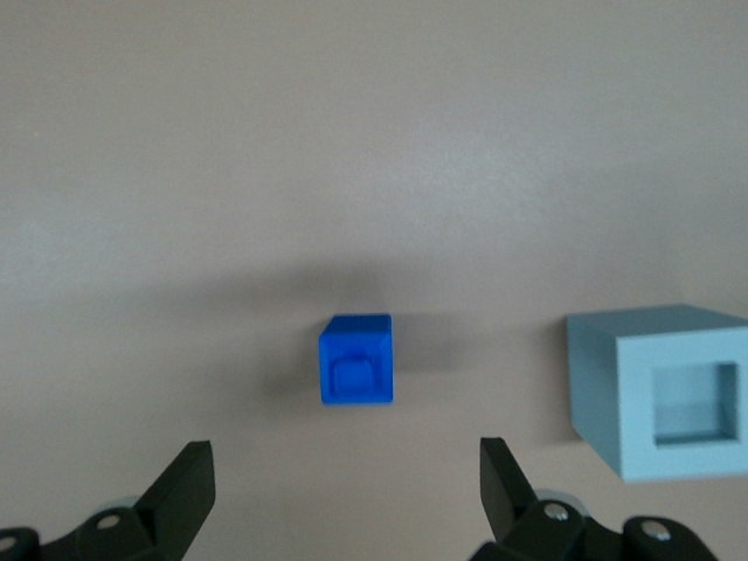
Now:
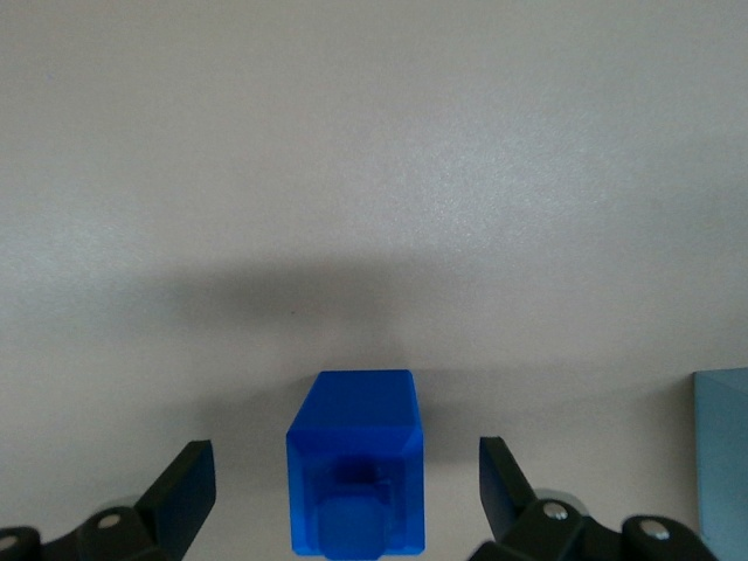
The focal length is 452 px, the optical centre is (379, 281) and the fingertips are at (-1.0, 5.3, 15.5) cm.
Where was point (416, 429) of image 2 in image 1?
[388, 335]
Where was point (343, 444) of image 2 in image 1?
[347, 341]
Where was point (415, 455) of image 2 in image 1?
[387, 348]
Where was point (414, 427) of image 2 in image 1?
[387, 334]
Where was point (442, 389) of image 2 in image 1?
[409, 326]
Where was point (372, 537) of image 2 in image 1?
[360, 384]
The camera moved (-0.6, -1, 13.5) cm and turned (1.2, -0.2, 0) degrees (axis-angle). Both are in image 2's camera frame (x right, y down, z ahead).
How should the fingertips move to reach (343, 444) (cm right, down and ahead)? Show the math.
In image 1: (347, 341)
Lens distortion: small
With the camera's turn undone = (347, 341) rotated by (-1.2, 0.2, 0) degrees = (348, 351)
Parallax in y = 351 - 444 = -93 px
Pixels from centre = 351 - 281 = 70 px
Depth = (focal length × move down - pixels from centre × move ahead) / parallax = (452 × (-1) - 70 × 13.5) / (-93) = (-452 - 945) / (-93) = -1397 / (-93) = 15.0 cm
Right of the camera = (x - centre x) × depth / focal length = (343 - 379) × 15.0 / 452 = -1.2 cm
Down from the camera = (y - centre y) × depth / focal length = (444 - 281) × 15.0 / 452 = 5.4 cm
Offset = (right, down, depth) - fingertips = (-1.2, 5.4, 15.0) - (-1.0, 5.3, 15.5) = (-0.2, 0.1, -0.5) cm
Between the fingers? yes
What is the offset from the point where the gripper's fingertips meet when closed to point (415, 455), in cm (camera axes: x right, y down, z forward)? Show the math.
In image 1: (387, 348)
Lens distortion: small
With the camera's turn undone = (387, 348) rotated by (-1.2, 0.2, 0) degrees = (389, 358)
Parallax in y = 358 - 455 = -97 px
Pixels from centre = 358 - 281 = 77 px
Depth = (focal length × move down - pixels from centre × move ahead) / parallax = (452 × (-1) - 77 × 13.5) / (-97) = (-452 - 1039.5) / (-97) = -1491.5 / (-97) = 15.4 cm
Right of the camera = (x - centre x) × depth / focal length = (415 - 379) × 15.4 / 452 = 1.2 cm
Down from the camera = (y - centre y) × depth / focal length = (455 - 281) × 15.4 / 452 = 5.9 cm
Offset = (right, down, depth) - fingertips = (1.2, 5.9, 15.4) - (-1.0, 5.3, 15.5) = (2.2, 0.6, -0.1) cm
Between the fingers? maybe
